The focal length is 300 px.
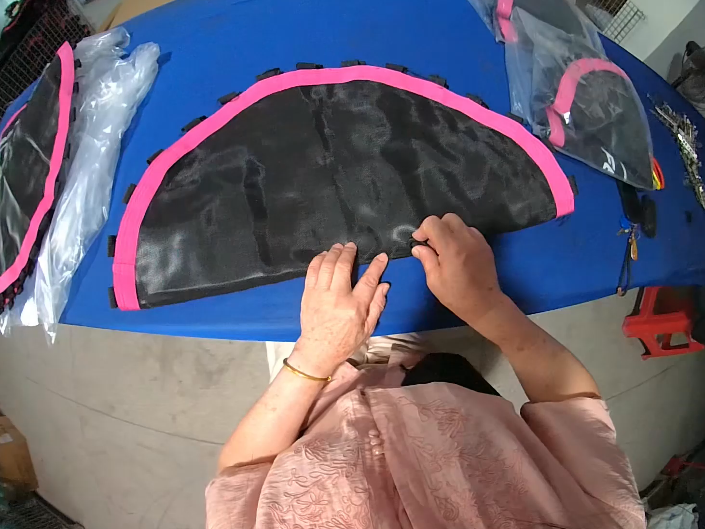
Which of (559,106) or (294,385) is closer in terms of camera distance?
(294,385)

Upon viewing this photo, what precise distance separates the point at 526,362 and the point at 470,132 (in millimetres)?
351

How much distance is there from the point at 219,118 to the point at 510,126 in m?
0.492

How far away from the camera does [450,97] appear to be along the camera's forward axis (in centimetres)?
43.8

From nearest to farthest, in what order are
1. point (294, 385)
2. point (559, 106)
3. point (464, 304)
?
point (464, 304)
point (294, 385)
point (559, 106)

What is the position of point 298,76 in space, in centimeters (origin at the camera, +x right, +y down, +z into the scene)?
(-9.5, -33.4, 44.6)

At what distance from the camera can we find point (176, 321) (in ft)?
1.238

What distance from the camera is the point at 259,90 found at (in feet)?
1.454

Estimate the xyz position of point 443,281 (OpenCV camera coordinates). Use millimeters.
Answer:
(104, 19, 327)

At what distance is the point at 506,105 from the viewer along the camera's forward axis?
46.4 cm

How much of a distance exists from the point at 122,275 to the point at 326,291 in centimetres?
30.3

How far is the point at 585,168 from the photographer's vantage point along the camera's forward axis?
0.427 m

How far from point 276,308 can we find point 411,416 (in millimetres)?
227

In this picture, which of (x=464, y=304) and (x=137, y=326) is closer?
(x=464, y=304)

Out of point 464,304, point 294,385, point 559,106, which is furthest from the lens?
point 559,106

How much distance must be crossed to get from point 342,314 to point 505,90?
543 mm

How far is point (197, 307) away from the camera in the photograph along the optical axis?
0.374 m

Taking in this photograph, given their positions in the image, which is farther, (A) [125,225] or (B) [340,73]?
(B) [340,73]

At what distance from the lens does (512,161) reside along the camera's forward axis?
403 millimetres

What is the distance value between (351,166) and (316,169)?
0.053m

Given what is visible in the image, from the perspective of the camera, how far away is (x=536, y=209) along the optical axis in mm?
406

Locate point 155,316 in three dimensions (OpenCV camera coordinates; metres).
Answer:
(-0.294, 0.076, 0.367)

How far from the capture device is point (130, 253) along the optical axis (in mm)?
340
